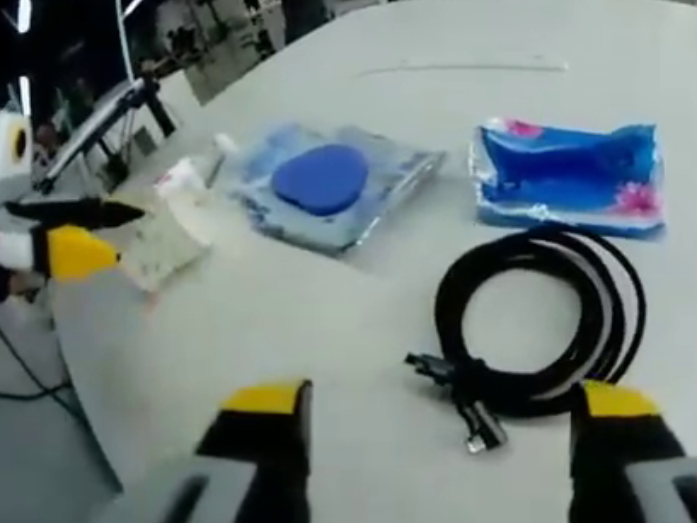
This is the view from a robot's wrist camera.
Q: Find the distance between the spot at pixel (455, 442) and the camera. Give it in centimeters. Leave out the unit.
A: 14.9
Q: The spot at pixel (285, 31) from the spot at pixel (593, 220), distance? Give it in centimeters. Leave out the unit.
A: 400.6
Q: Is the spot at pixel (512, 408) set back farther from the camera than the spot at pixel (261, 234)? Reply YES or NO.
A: NO
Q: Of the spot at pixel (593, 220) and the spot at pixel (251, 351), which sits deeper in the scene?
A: spot at pixel (251, 351)
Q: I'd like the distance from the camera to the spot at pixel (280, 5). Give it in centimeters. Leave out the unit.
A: 312.7
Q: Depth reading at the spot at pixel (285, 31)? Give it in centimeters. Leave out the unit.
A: 325.1
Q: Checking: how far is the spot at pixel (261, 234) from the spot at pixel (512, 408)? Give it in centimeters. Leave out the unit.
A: 24.3
